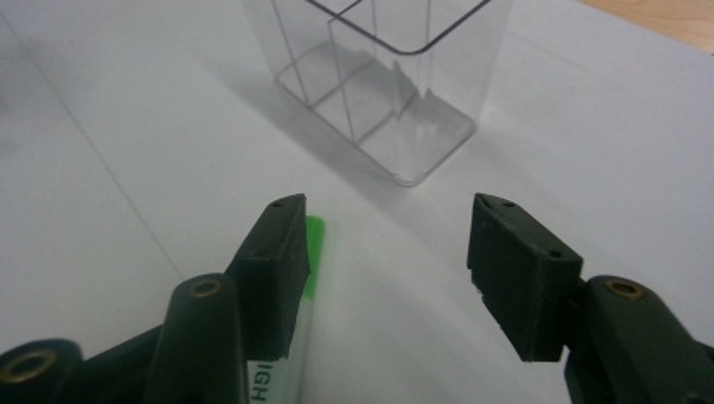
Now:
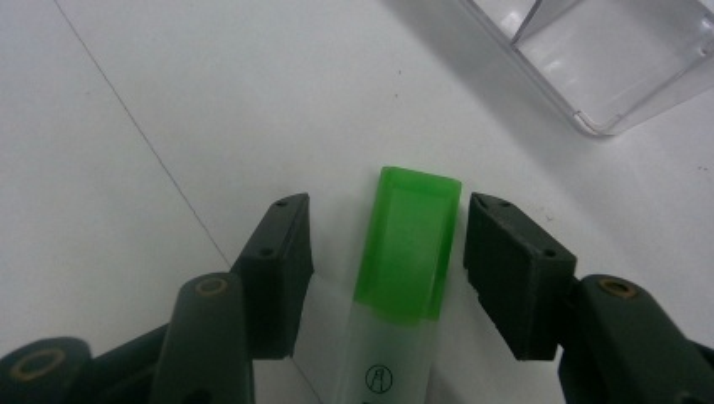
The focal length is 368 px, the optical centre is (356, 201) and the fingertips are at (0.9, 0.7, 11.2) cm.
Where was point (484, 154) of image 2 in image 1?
[344, 205]
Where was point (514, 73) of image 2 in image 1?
[358, 159]
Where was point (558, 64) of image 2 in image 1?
[383, 151]
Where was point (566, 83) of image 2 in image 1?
[389, 160]
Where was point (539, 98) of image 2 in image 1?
[374, 170]
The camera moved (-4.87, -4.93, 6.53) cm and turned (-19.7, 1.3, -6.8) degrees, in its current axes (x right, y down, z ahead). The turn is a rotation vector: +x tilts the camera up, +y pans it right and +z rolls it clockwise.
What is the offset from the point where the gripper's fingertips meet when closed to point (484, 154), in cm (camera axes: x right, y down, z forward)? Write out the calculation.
In image 1: (344, 205)
Lens distortion: small
Corrected for the turn = (344, 205) rotated by (19.7, -1.3, 6.8) degrees = (342, 72)
Disparity in x = 342 - 484 = -142 px
Pixels from centre = 342 - 356 = -14 px
Depth = (focal length * move right - pixels from centre * move ahead) / disparity = (368 * (-4.87) - (-14) * 6.53) / (-142) = (-1792.16 - (-91.42)) / (-142) = -1700.74 / (-142) = 12.0 cm
Right of the camera = (x - centre x) * depth / focal length = (484 - 356) * 12.0 / 368 = 4.2 cm
Down from the camera = (y - centre y) * depth / focal length = (154 - 201) * 12.0 / 368 = -1.5 cm
Offset = (right, down, depth) - fingertips = (4.2, -1.5, 12.0) - (0.9, 0.7, 11.2) = (3.3, -2.2, 0.8) cm
Would closing now pinch that exact spot? no
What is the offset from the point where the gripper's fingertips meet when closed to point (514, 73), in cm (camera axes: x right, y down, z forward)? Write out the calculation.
In image 1: (358, 159)
Lens distortion: small
Corrected for the turn = (358, 159) rotated by (19.7, -1.3, 6.8) degrees = (363, 20)
Disparity in x = 363 - 514 = -151 px
Pixels from centre = 363 - 356 = 7 px
Depth = (focal length * move right - pixels from centre * move ahead) / disparity = (368 * (-4.87) - 7 * 6.53) / (-151) = (-1792.16 - 45.71) / (-151) = -1837.87 / (-151) = 12.2 cm
Right of the camera = (x - centre x) * depth / focal length = (514 - 356) * 12.2 / 368 = 5.2 cm
Down from the camera = (y - centre y) * depth / focal length = (73 - 201) * 12.2 / 368 = -4.2 cm
Offset = (right, down, depth) - fingertips = (5.2, -4.2, 12.2) - (0.9, 0.7, 11.2) = (4.3, -4.9, 1.0) cm
Would closing now pinch that exact spot? no
